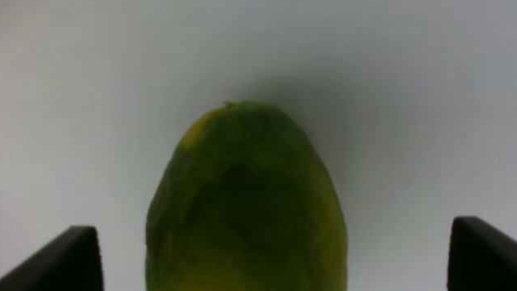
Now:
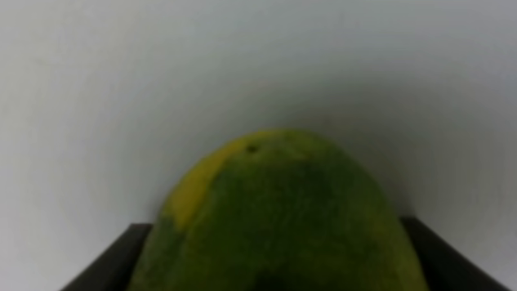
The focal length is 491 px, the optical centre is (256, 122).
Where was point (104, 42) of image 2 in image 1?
[125, 56]
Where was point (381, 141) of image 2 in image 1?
[306, 117]
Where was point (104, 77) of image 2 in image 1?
[125, 79]
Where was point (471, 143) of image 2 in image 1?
[363, 117]
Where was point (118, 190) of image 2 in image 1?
[132, 158]
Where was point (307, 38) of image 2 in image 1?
[255, 51]
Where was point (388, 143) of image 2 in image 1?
[311, 119]
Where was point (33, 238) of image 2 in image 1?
[71, 195]
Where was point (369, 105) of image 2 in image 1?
[297, 94]
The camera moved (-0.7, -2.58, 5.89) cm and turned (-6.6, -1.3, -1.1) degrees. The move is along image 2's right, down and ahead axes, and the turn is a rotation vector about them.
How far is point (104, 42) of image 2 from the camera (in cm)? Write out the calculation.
Same point in image 1: (125, 56)
Lens distortion: small
Without the rotation = (125, 56) rotated by (6.6, 1.3, 1.1) degrees = (136, -5)
Disparity in y = -5 - 42 = -47 px
Pixels from centre = -5 - 122 = -127 px
Depth = (focal length * move down - pixels from centre * move ahead) / disparity = (491 * (-2.58) - (-127) * 5.89) / (-47) = (-1266.78 - (-748.03)) / (-47) = -518.75 / (-47) = 11.0 cm
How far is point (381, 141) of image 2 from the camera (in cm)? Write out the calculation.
Same point in image 1: (306, 117)
Lens distortion: small
Without the rotation = (306, 117) rotated by (6.6, 1.3, 1.1) degrees = (318, 61)
Disparity in y = 61 - 141 = -80 px
Pixels from centre = 61 - 122 = -61 px
Depth = (focal length * move down - pixels from centre * move ahead) / disparity = (491 * (-2.58) - (-61) * 5.89) / (-80) = (-1266.78 - (-359.29)) / (-80) = -907.49 / (-80) = 11.3 cm
